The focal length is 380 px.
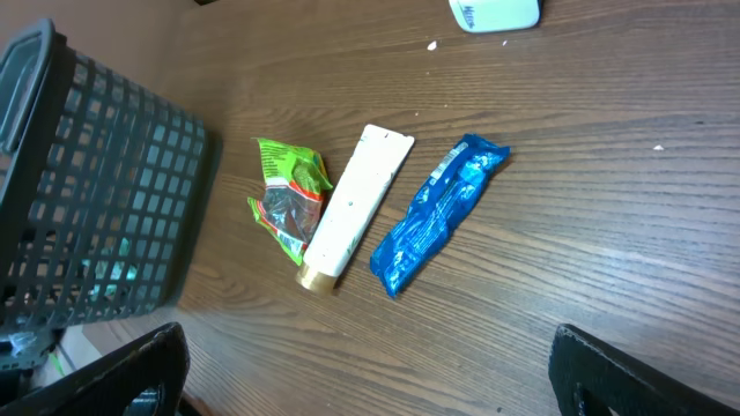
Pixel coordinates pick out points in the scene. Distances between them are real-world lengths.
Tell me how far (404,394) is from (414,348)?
4.8 cm

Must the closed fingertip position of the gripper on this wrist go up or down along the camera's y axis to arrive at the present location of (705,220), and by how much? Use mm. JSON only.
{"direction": "up", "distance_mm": 24}

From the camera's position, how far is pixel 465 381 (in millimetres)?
357

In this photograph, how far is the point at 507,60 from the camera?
1.325 ft

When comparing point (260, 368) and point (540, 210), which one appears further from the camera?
point (260, 368)

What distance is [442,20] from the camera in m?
0.465

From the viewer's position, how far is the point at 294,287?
1.670ft

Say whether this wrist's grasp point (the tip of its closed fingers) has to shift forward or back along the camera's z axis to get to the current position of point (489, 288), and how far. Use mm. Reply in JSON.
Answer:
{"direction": "forward", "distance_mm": 268}

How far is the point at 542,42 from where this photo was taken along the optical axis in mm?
386

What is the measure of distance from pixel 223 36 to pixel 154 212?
41.2cm

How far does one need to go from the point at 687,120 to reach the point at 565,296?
0.174 m

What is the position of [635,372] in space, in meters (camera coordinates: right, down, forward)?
(0.048, 0.030, 0.067)

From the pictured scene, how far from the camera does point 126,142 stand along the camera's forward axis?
543 millimetres

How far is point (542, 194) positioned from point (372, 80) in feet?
0.899

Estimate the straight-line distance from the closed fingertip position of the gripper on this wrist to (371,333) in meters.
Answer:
0.350

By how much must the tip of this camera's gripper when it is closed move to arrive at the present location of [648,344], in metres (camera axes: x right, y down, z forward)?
(0.217, 0.072, 0.191)

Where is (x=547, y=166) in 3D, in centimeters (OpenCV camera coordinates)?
(17.3, -3.7, 35.7)

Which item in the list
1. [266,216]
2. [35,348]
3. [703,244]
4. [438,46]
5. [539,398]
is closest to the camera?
[703,244]

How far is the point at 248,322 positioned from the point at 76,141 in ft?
1.103

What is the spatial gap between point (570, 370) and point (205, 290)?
2.076 ft

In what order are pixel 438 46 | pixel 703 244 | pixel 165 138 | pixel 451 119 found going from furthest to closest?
pixel 165 138 → pixel 438 46 → pixel 451 119 → pixel 703 244

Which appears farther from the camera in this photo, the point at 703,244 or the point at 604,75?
the point at 604,75

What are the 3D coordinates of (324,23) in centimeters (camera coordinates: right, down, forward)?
(-6.8, -29.2, 59.7)

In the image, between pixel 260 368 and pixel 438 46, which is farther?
pixel 260 368

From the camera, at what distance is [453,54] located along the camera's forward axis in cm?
44.4

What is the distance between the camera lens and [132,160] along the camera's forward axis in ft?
1.820

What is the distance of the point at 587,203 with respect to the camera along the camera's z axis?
330 mm
